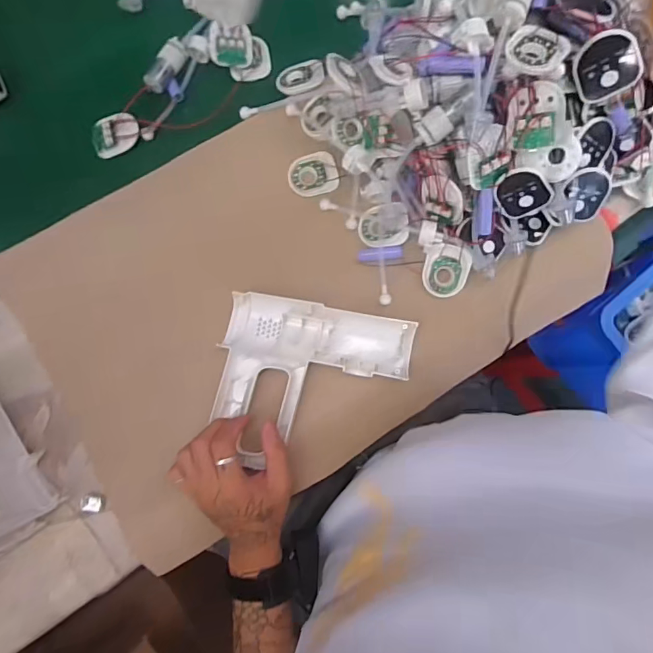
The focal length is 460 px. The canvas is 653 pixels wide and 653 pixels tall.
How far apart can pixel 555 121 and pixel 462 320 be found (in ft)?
0.71

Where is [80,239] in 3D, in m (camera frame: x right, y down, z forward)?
(-0.243, -0.086, 0.454)

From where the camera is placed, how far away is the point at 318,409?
20.67 inches

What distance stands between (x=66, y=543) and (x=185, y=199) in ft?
1.29

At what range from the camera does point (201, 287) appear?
1.636 ft

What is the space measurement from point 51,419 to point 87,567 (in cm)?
16.5

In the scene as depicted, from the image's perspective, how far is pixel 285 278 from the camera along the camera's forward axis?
577 mm

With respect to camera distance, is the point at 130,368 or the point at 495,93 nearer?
the point at 495,93

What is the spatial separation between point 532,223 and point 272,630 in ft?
1.66

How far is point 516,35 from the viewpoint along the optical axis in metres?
0.41

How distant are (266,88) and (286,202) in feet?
0.45

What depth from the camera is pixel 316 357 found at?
0.51 meters

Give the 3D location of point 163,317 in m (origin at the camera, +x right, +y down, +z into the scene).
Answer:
(-0.175, -0.010, 0.494)

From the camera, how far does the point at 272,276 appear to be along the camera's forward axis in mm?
565

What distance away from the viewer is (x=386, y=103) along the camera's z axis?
1.509 ft

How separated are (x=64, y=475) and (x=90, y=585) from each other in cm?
11.9

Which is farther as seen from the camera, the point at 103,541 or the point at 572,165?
the point at 103,541

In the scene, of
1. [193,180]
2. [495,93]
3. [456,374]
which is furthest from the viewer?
[456,374]

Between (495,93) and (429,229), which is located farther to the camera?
(429,229)

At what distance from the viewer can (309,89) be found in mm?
549

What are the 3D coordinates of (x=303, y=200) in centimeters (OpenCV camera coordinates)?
(-2.8, -15.6, 57.2)

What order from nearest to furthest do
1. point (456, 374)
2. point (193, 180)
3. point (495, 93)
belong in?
point (495, 93)
point (193, 180)
point (456, 374)

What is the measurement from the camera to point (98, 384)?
0.52m
